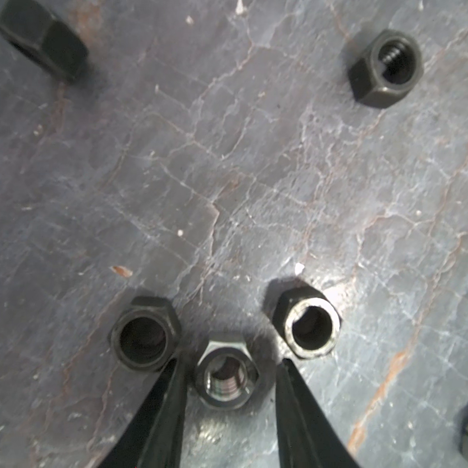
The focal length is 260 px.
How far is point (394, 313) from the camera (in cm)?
10.6
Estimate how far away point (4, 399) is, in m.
0.091
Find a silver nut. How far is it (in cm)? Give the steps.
Position in the image: (227, 374)
Edges: (200, 358), (255, 384)
Size in pixels = √((255 - 200)² + (384 - 358)²) = 61 px
Physical size ≈ 2.1 cm
Depth = focal length · physical size / size in pixels = 260 · 2.1 / 61 = 9.0 cm
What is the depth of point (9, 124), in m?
0.089
